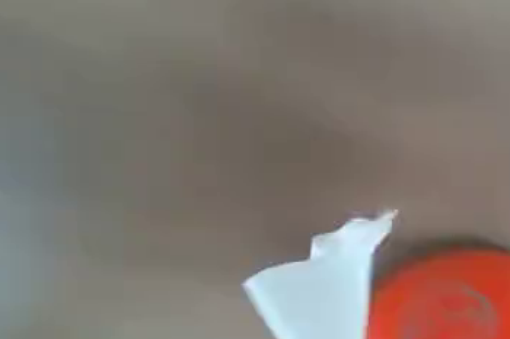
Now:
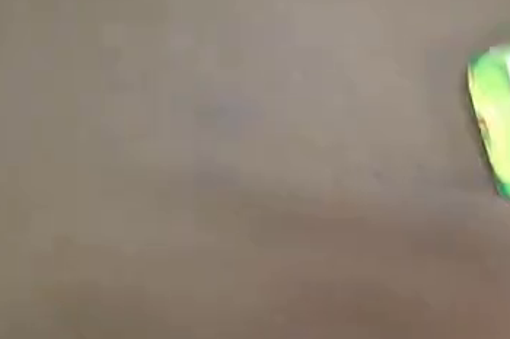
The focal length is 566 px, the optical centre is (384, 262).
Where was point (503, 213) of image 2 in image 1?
out of view
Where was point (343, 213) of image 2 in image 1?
out of view
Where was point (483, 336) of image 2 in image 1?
[410, 80]
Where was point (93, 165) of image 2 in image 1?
out of view
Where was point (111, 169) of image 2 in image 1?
out of view
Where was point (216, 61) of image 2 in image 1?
out of view
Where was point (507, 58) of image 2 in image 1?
out of view
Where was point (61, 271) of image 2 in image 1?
out of view
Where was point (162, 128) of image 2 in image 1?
out of view
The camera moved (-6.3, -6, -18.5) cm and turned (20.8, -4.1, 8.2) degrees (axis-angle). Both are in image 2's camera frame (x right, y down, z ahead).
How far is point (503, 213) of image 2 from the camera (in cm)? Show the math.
Match in image 1: out of view, so can't triangulate
Depth ≈ 54.8 cm
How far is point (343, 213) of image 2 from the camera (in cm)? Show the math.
Match in image 1: out of view, so can't triangulate
Depth ≈ 53.8 cm
